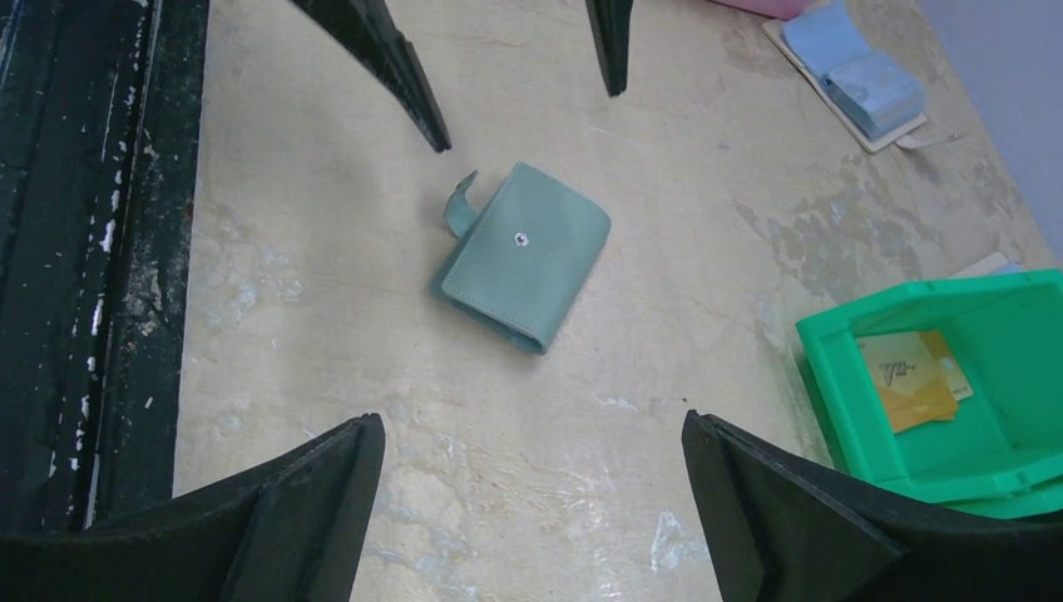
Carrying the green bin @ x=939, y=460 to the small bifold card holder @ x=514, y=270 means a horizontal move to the left in the frame.
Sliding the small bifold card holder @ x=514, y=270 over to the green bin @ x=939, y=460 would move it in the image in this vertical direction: down.
